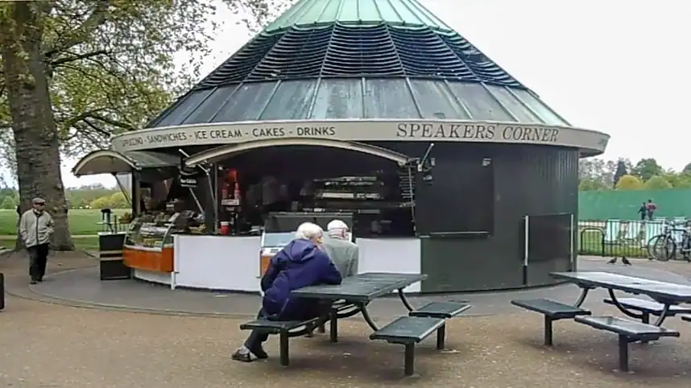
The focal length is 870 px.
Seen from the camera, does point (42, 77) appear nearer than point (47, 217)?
No

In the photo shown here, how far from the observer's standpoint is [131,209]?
59.2 ft

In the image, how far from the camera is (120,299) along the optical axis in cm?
1338

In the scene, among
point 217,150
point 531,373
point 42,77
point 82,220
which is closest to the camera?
point 531,373

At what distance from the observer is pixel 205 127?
47.4 feet

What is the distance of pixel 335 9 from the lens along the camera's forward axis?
1803 cm

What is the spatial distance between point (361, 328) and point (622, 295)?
5503 mm

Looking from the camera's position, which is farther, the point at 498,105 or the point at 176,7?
the point at 176,7

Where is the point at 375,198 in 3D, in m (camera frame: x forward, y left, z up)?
(14.74, -0.51, -0.07)

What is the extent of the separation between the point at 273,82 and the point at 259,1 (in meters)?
6.57

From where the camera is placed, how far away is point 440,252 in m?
14.0

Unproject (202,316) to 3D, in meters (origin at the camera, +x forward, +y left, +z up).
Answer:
(11.59, 1.90, -1.63)

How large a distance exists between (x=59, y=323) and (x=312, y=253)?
445 centimetres

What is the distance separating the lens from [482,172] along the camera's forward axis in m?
14.5

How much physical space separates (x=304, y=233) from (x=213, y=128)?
6.35 meters

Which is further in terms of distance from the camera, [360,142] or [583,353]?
[360,142]

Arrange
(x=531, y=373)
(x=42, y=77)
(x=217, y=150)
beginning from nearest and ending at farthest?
(x=531, y=373) → (x=217, y=150) → (x=42, y=77)

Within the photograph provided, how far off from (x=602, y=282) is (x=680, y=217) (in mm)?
20928

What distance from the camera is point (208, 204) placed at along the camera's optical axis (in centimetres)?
1509

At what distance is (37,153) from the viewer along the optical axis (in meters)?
21.0

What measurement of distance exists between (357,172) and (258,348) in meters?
6.61

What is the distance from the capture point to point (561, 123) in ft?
55.7

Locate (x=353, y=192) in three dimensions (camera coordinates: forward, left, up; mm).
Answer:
(14852, -144, 21)
